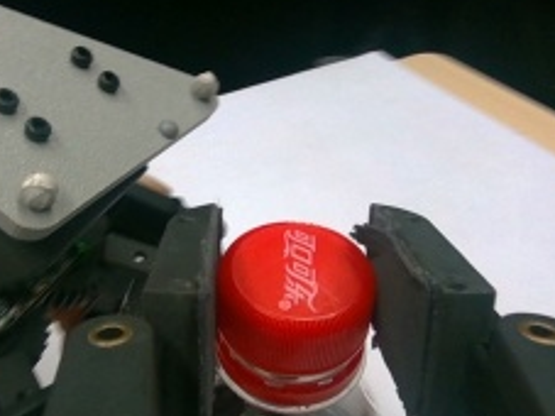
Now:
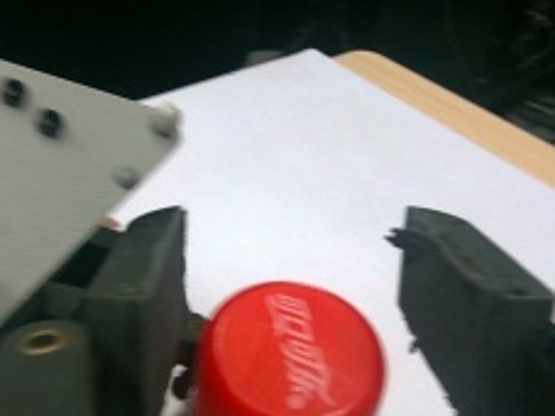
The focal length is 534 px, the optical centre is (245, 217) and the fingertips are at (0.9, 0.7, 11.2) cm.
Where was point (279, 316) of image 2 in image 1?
[290, 245]
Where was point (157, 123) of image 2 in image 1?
[199, 91]
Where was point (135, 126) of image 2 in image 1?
[179, 91]
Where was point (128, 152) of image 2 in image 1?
[171, 111]
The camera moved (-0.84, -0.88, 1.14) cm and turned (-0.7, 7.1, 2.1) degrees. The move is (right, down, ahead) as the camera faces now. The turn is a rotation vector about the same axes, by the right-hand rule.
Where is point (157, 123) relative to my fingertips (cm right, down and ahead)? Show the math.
Same point in image 1: (199, 91)
Lens distortion: small
With the camera's turn undone = (199, 91) rotated by (0.7, -7.1, -2.1) degrees = (126, 85)
Disparity in y = 85 − 123 = -38 px
Pixels from centre = 85 − 217 = -132 px
Depth = (focal length × move down − pixels from centre × move ahead) / disparity = (534 × (-0.88) − (-132) × 1.14) / (-38) = (-469.92 − (-150.48)) / (-38) = -319.44 / (-38) = 8.4 cm
Right of the camera = (x − centre x) × depth / focal length = (157 − 245) × 8.4 / 534 = -1.4 cm
Down from the camera = (y − centre y) × depth / focal length = (123 − 217) × 8.4 / 534 = -1.5 cm
From the fingertips = (right, down, depth) − fingertips = (-1.4, -1.5, 8.4) − (0.9, 0.7, 11.2) = (-2.3, -2.2, -2.8) cm
Between the fingers? no
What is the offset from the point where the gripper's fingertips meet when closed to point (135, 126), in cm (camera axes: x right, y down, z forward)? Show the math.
Same point in image 1: (179, 91)
Lens distortion: small
With the camera's turn undone = (179, 91) rotated by (0.7, -7.1, -2.1) degrees = (105, 85)
Disparity in y = 85 − 126 = -41 px
Pixels from centre = 85 − 217 = -132 px
Depth = (focal length × move down − pixels from centre × move ahead) / disparity = (534 × (-0.88) − (-132) × 1.14) / (-41) = (-469.92 − (-150.48)) / (-41) = -319.44 / (-41) = 7.8 cm
Right of the camera = (x − centre x) × depth / focal length = (135 − 245) × 7.8 / 534 = -1.6 cm
Down from the camera = (y − centre y) × depth / focal length = (126 − 217) × 7.8 / 534 = -1.3 cm
From the fingertips = (right, down, depth) − fingertips = (-1.6, -1.3, 7.8) − (0.9, 0.7, 11.2) = (-2.5, -2.0, -3.4) cm
Between the fingers? no
